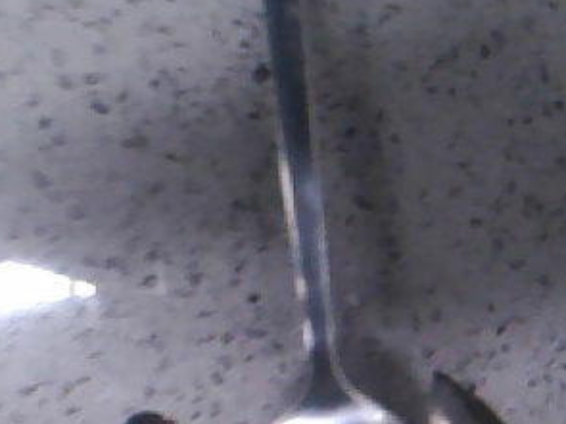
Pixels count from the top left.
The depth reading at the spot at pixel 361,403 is 18.4 centimeters.
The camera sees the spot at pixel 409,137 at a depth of 17.5 centimeters.
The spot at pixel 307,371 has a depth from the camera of 18.2 centimeters.
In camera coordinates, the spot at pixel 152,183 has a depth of 17.2 centimeters.
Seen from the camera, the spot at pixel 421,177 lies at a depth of 17.7 centimeters.
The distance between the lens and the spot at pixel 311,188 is 17.5 centimeters.
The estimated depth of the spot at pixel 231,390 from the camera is 18.2 centimeters.
